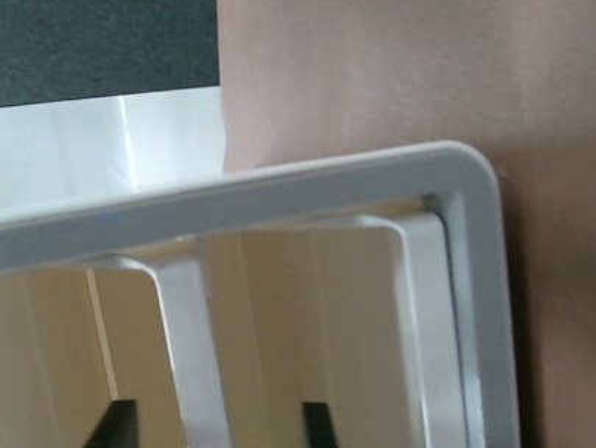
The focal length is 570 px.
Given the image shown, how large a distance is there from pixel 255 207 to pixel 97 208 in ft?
0.123

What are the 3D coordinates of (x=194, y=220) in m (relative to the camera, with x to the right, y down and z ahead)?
(-0.025, -0.001, 0.135)

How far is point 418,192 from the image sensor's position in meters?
0.152

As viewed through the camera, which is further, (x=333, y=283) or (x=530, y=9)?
(x=333, y=283)

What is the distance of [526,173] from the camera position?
159mm

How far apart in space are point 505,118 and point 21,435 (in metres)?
0.186

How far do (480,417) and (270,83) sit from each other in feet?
0.945

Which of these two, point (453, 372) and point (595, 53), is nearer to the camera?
point (595, 53)

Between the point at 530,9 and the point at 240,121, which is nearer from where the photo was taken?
the point at 530,9

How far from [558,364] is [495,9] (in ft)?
0.322

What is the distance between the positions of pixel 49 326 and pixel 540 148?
221 mm

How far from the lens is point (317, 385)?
32.2 centimetres

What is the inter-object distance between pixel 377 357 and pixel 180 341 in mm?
118

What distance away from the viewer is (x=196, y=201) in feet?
0.442

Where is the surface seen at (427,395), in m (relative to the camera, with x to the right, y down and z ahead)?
(0.037, 0.050, 0.167)

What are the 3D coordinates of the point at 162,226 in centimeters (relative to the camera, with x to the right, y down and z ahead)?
(-3.2, 0.1, 13.3)

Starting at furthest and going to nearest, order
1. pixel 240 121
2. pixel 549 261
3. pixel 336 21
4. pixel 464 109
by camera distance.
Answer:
pixel 240 121 → pixel 336 21 → pixel 464 109 → pixel 549 261

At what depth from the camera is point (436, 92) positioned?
7.75 inches

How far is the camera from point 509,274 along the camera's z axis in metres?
0.173

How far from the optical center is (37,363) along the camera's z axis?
0.228 meters

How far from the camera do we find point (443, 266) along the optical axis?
16.1cm

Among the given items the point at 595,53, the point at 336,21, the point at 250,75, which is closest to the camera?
the point at 595,53

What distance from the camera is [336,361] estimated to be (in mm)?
290
